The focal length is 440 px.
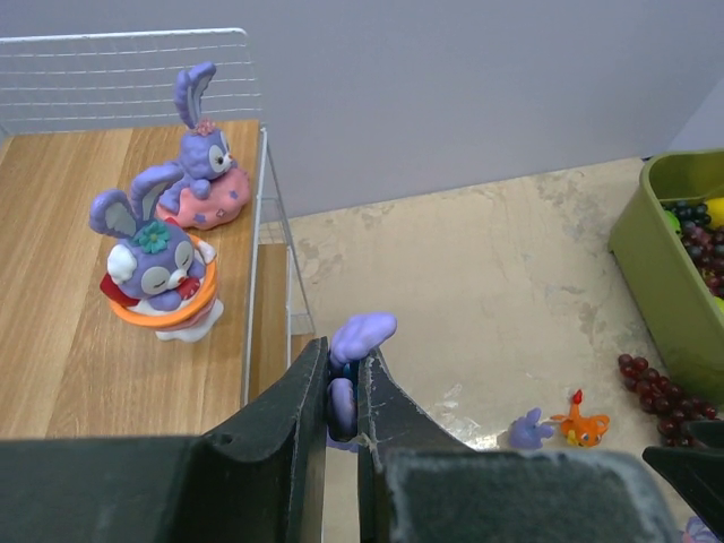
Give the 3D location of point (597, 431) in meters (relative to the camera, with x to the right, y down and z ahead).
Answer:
(0.293, 0.201, 0.561)

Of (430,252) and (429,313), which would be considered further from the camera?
(430,252)

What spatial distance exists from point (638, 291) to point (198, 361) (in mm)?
701

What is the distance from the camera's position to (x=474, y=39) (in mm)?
593

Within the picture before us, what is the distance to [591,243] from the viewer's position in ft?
2.585

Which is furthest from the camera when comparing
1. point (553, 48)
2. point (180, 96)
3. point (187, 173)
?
point (553, 48)

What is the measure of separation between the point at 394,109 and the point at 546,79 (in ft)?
0.809

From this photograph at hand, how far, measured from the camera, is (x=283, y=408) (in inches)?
3.44

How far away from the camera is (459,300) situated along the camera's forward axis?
0.727m

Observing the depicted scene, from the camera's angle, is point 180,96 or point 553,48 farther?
point 553,48

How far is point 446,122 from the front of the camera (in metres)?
0.708

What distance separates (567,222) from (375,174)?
36.7 centimetres

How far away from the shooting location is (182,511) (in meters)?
0.046

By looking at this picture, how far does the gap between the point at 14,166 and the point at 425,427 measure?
0.366m

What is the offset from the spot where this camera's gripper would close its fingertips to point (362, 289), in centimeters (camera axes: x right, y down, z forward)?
(-0.3, -0.1, 58.7)

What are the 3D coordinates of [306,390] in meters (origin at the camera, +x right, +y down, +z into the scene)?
(-0.014, 0.026, 0.097)

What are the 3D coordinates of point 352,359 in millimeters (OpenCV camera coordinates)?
(-5, 24, 125)

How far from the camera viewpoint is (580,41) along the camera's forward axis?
636 millimetres

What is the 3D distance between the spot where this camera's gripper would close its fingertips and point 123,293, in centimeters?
11.4

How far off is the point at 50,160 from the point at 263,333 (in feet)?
0.711

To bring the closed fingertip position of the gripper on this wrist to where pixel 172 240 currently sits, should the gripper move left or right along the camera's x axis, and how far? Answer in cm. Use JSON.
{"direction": "left", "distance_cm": 7.6}

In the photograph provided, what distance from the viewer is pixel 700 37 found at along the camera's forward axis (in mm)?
684

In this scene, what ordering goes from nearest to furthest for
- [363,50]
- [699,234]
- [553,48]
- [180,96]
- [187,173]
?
[180,96]
[187,173]
[363,50]
[553,48]
[699,234]

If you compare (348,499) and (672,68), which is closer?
(348,499)

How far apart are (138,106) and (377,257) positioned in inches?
19.41

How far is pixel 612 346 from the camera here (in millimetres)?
685

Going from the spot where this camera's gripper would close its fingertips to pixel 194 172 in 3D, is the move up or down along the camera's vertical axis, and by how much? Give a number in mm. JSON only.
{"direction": "up", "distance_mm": 82}
